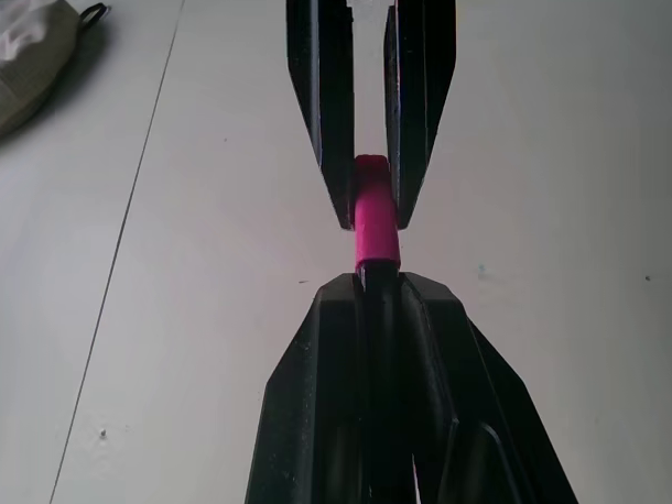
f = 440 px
From the lens, the marker @ (377,317) is about 8.4 cm away.
From the lens, point (331,294) is about 8.2 cm away.
The picture puts point (93,89) at a depth of 36.8 cm.
Measured from the camera, point (141,311) is 22.4 cm away.
